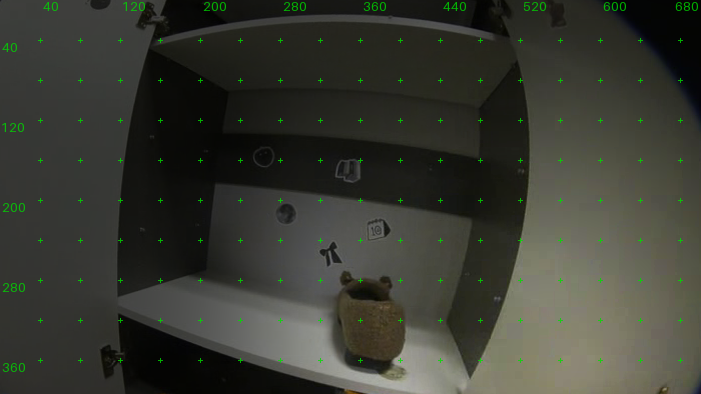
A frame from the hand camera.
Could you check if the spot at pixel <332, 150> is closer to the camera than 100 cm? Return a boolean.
true
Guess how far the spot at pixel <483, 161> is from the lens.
52.5 cm
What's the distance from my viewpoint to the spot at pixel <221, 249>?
60.8 cm
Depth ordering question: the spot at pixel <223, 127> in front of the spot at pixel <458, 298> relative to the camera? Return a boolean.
false
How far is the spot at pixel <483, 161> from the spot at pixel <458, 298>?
26.6 cm
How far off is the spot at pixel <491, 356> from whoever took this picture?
24.7 cm
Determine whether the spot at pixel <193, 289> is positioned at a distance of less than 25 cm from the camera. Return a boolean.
false
